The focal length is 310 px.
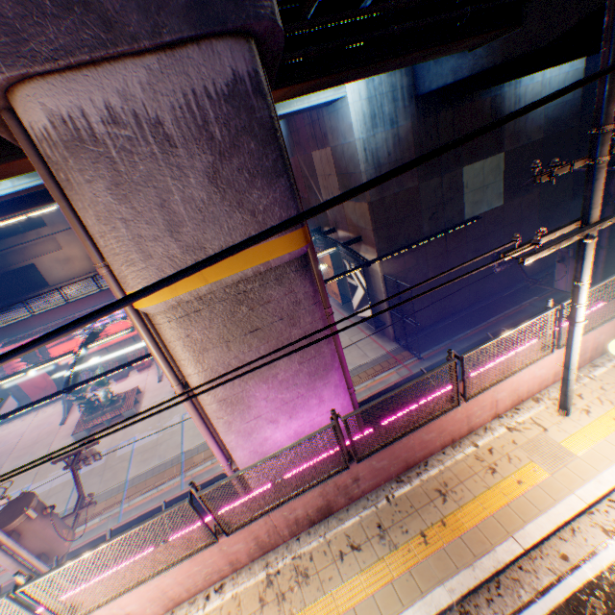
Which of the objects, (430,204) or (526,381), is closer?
(526,381)

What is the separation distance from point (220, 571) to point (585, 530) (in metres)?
6.16

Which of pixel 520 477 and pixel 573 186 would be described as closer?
pixel 520 477

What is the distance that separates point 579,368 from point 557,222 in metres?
19.4

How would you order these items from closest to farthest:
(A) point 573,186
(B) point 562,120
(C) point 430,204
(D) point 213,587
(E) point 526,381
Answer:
1. (D) point 213,587
2. (E) point 526,381
3. (C) point 430,204
4. (B) point 562,120
5. (A) point 573,186

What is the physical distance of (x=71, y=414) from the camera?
2319 centimetres

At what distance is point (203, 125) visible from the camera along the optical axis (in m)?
4.45

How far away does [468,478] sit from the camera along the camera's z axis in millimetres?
5953

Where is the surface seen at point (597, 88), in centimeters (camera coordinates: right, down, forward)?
(374, -282, 396)

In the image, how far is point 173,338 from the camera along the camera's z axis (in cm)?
547

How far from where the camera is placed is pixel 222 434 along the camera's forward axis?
260 inches

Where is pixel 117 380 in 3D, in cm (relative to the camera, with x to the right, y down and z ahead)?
(-1583, 605, 2566)

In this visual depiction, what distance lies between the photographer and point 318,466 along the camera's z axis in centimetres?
538

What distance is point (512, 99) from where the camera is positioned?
1692 cm

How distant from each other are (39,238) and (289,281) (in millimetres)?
46683

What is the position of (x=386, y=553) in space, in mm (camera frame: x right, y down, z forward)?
(1357, 4218, 5262)

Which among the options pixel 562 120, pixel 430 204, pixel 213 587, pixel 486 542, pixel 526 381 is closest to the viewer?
pixel 486 542

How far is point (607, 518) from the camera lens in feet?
16.5

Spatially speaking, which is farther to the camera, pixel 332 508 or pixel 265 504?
pixel 332 508

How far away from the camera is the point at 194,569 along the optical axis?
207 inches

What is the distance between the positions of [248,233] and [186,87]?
83.9 inches

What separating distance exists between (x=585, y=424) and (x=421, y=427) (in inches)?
136

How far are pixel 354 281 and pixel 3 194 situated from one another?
16.6 meters
